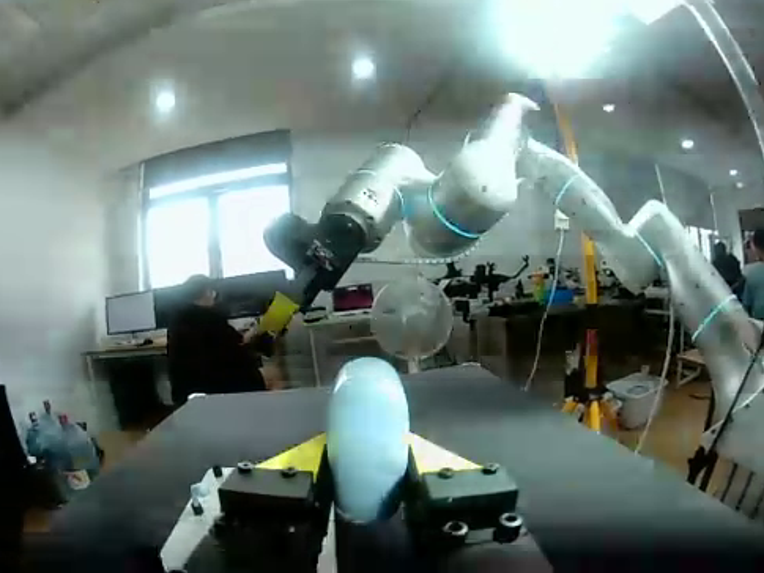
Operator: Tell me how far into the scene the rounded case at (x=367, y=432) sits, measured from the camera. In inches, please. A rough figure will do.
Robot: I'd say 4 in.
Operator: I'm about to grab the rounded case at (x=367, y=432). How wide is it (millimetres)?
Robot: I'd put it at 25 mm.
